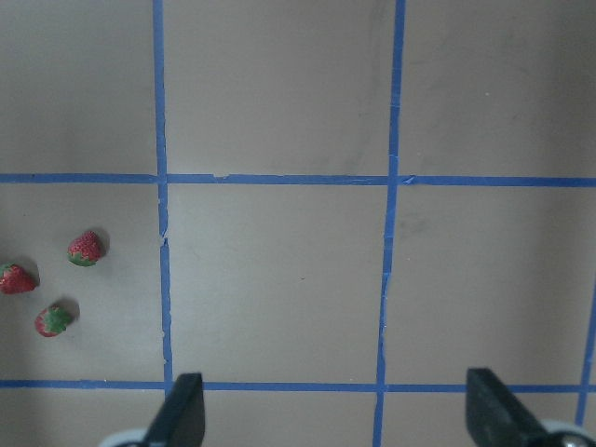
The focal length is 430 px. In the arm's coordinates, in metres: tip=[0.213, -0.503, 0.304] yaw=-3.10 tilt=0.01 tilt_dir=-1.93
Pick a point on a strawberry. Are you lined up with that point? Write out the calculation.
Strawberry: at (15, 281)
Spot straight below the gripper: (312, 251)
Error right in the picture ~ -0.313 m
Error up in the picture ~ -0.022 m
Picture right, in the arm's axes = (cos(yaw), sin(yaw)) = (cos(-3.10), sin(-3.10)) = (-0.999, -0.042)
Picture up, in the arm's axes = (-sin(yaw), cos(yaw)) = (0.042, -0.999)
Move = error right * picture right + error up * picture up = -0.313 * (-0.999, -0.042) + (-0.022) * (0.042, -0.999) = (0.312, 0.035) m
New position = tip + move = (0.213, -0.503) + (0.312, 0.035) = (0.525, -0.468) m
Length of the move = sqrt(0.312**2 + 0.035**2) = 0.314 m
Lined up (within 0.02 m)? 0.314 >= 0.02, so no
